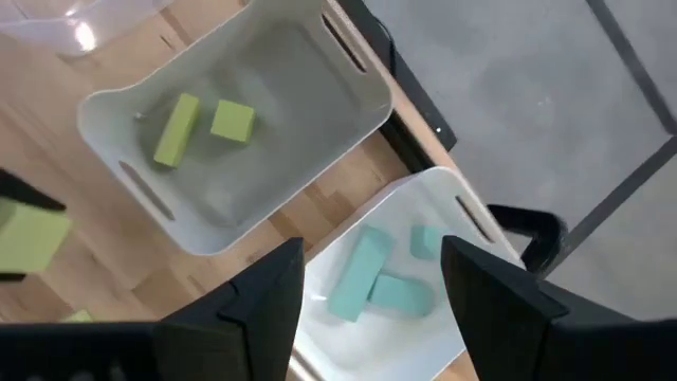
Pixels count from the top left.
(1) To grasp the small teal block at (374, 245), what opening width is needed?
a: 3 cm
b: 2 cm
Solution: a
(2) Guess the length of the small teal block at (374, 245).
a: 17 cm
b: 3 cm
c: 9 cm
d: 5 cm
Solution: c
(3) Which one is more in the foreground, the yellow-green block at (172, 144) or the small teal block at (374, 245)?
a: the small teal block
b: the yellow-green block
Solution: b
